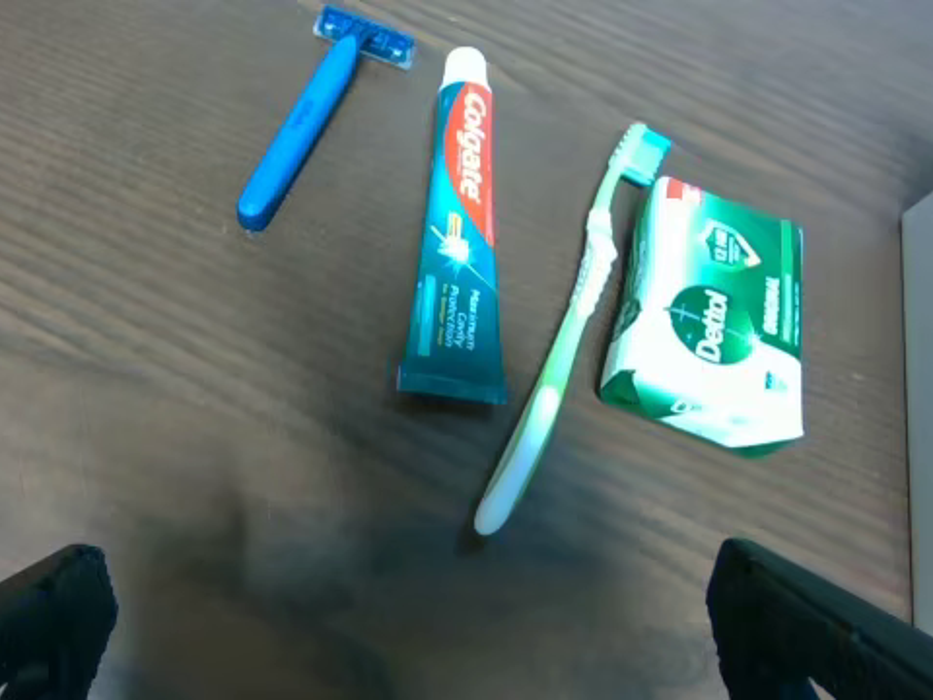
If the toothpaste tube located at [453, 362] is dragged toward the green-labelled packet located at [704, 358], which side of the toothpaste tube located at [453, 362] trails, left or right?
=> Left.
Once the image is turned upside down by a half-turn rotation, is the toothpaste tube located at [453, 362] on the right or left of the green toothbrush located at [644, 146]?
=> Right.
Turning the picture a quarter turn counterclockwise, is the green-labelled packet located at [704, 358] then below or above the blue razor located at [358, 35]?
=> Above.
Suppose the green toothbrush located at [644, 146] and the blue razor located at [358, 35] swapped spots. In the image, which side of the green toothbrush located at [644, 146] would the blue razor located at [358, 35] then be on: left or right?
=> Right.
